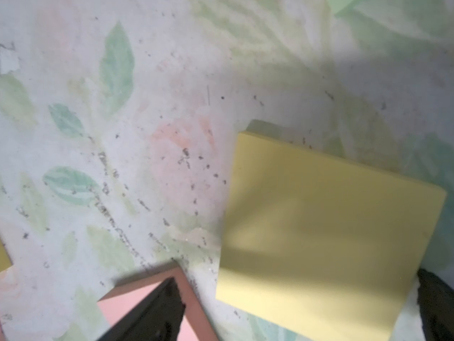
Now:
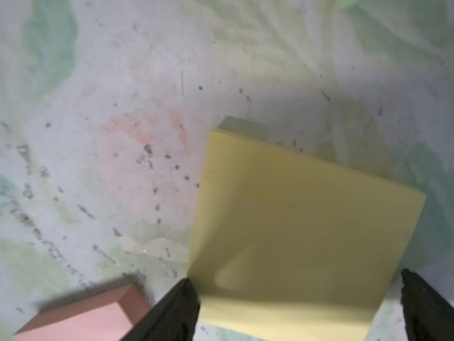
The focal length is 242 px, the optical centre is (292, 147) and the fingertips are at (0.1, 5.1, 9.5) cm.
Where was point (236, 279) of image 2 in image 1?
[259, 266]
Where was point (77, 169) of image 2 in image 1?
[137, 170]
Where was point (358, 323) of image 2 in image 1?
[381, 321]
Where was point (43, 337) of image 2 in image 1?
[115, 305]
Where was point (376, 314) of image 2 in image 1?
[399, 314]
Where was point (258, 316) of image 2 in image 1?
[283, 304]
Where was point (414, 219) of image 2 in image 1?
[435, 217]
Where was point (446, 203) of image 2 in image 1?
out of view
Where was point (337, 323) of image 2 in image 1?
[359, 319]
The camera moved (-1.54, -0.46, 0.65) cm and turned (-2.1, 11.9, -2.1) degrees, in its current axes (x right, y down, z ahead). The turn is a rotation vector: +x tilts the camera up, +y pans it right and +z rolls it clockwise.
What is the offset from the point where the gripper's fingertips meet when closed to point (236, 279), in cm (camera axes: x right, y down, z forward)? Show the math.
In image 1: (259, 266)
Lens distortion: small
Corrected for the turn = (259, 266) rotated by (2.1, -11.9, 2.1) degrees = (202, 259)
Shift in x = 202 - 236 = -34 px
Pixels from centre = 202 - 292 = -90 px
Depth = (focal length * move right - pixels from centre * move ahead) / shift = (242 * (-1.54) - (-90) * 0.65) / (-34) = (-372.68 - (-58.5)) / (-34) = -314.18 / (-34) = 9.2 cm
Right of the camera: about -2.2 cm
Down from the camera: about 4.7 cm
From the fingertips = (right, down, depth) - fingertips = (-2.2, 4.7, 9.2) - (0.1, 5.1, 9.5) = (-2.3, -0.4, -0.3) cm
Between the fingers? maybe
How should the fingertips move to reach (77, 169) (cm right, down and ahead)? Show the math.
In image 1: (137, 170)
Lens distortion: small
Corrected for the turn = (137, 170) rotated by (2.1, -11.9, 2.1) degrees = (54, 157)
Shift in x = 54 - 77 = -23 px
Pixels from centre = 54 - 292 = -238 px
Depth = (focal length * move right - pixels from centre * move ahead) / shift = (242 * (-1.54) - (-238) * 0.65) / (-23) = (-372.68 - (-154.7)) / (-23) = -217.98 / (-23) = 9.5 cm
Right of the camera = (x - centre x) * depth / focal length = (77 - 292) * 9.5 / 242 = -8.4 cm
Down from the camera = (y - centre y) * depth / focal length = (169 - 147) * 9.5 / 242 = 0.9 cm
From the fingertips = (right, down, depth) - fingertips = (-8.4, 0.9, 9.5) - (0.1, 5.1, 9.5) = (-8.5, -4.2, 0.0) cm
Between the fingers? no
